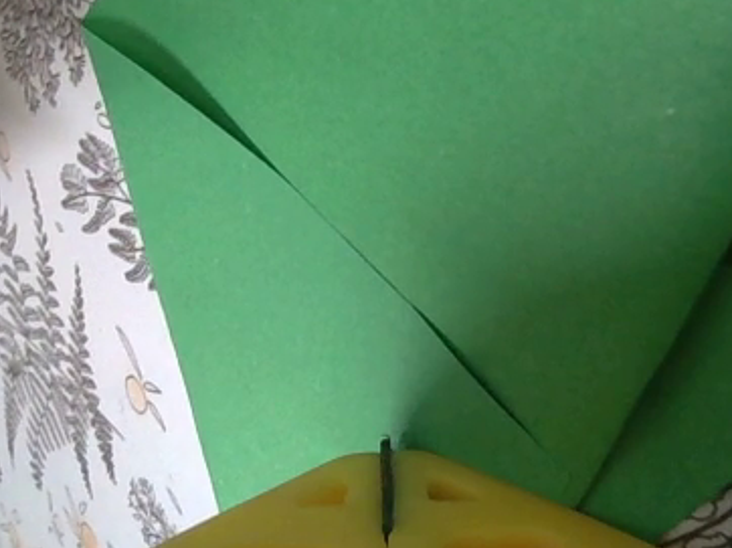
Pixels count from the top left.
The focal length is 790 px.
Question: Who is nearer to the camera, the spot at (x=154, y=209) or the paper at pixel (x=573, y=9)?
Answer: The paper at pixel (x=573, y=9)

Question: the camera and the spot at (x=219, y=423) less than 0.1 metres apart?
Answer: No

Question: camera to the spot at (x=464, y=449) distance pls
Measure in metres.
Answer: 0.087 metres

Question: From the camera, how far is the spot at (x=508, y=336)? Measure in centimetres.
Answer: 7.8 centimetres

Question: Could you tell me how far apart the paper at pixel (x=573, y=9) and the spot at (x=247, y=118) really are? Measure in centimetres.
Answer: 4.9 centimetres

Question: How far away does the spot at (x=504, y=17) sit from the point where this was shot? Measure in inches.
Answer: 2.7 inches

